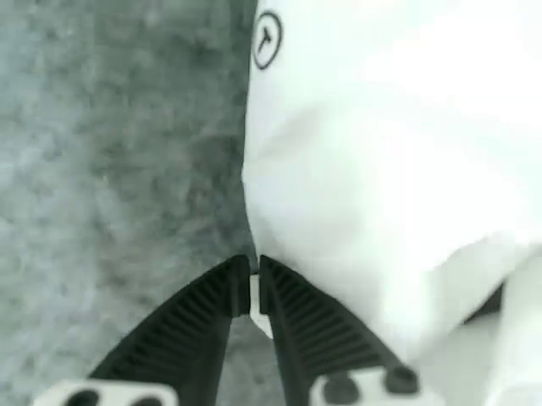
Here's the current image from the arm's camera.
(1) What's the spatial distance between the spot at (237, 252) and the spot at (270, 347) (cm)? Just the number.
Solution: 3.9
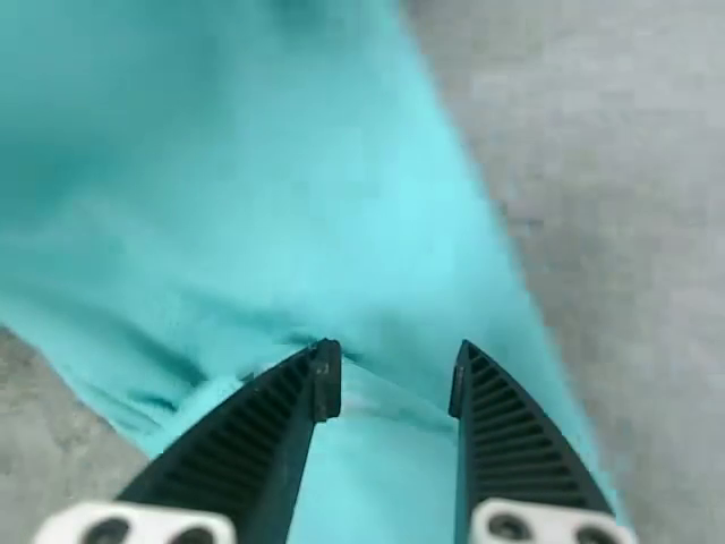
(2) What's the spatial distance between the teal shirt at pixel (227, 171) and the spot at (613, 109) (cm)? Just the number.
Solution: 14.2
